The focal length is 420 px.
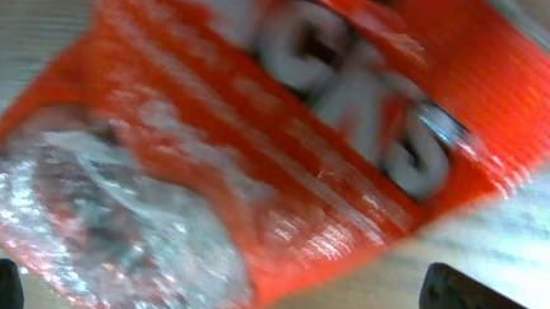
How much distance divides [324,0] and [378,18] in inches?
0.50

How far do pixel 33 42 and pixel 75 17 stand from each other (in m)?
0.021

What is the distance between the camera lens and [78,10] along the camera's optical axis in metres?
0.120

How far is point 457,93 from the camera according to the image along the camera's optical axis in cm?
10.0

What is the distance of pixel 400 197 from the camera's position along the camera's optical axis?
0.346ft

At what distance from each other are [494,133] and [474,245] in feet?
0.120

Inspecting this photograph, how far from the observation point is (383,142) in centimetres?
10.2

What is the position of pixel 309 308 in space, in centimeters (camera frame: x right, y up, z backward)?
(1.1, -5.3, -14.9)

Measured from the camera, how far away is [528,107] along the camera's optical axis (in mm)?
101

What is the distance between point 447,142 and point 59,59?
110 millimetres

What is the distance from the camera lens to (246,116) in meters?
0.099

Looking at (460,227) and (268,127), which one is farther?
(460,227)

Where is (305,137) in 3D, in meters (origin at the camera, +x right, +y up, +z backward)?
(0.007, 0.004, -0.100)

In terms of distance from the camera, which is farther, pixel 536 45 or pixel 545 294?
pixel 545 294

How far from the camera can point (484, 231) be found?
0.121 meters

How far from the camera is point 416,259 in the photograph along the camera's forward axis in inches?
5.13

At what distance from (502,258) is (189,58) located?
100 millimetres

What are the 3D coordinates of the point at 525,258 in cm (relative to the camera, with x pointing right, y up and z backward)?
(6.6, -2.8, -12.2)

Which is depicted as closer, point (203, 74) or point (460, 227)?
point (203, 74)

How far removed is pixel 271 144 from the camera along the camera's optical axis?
10.0 centimetres
